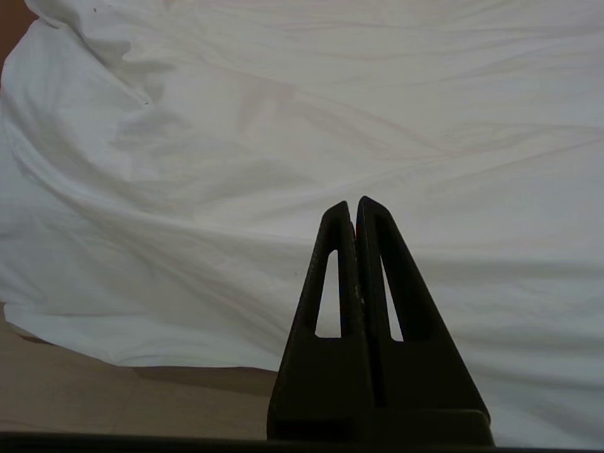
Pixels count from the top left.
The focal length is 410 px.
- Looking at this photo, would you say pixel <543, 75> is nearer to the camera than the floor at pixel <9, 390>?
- Yep.
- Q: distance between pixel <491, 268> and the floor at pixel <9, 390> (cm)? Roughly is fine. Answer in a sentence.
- A straight line from pixel <491, 268> to the floor at pixel <9, 390> would be 96 cm long.
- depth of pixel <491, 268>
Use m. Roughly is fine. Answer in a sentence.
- From the viewpoint of this photo, pixel <491, 268> is 0.30 m away.
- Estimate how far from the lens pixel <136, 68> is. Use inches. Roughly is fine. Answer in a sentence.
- Relative to the camera, pixel <136, 68> sits at a depth of 16 in.
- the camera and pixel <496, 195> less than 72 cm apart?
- Yep.
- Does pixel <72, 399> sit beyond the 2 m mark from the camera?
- Nope.
